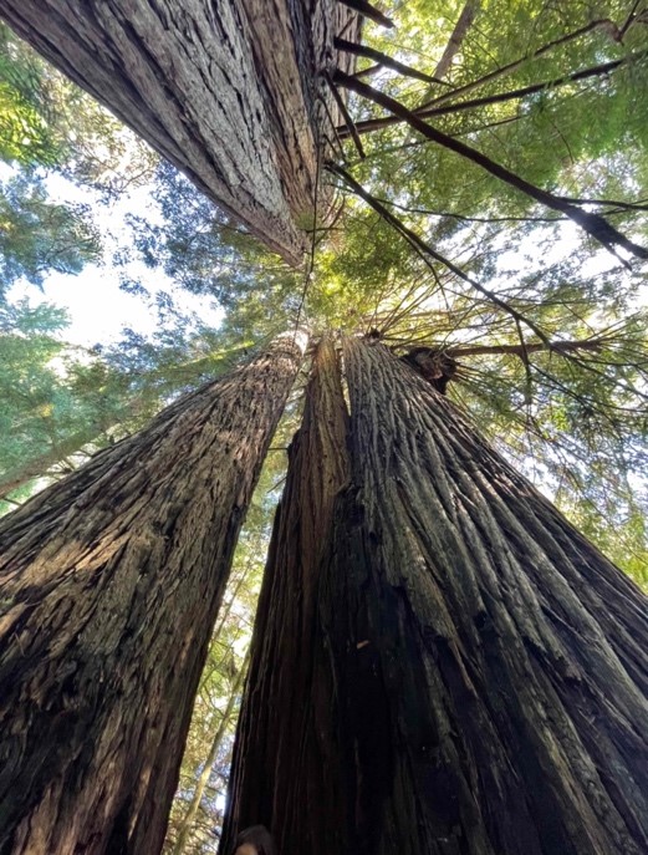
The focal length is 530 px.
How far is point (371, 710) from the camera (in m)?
2.234
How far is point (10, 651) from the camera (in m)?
2.105
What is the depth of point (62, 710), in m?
2.042
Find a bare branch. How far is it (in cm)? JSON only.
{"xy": [383, 60], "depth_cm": 396.2}
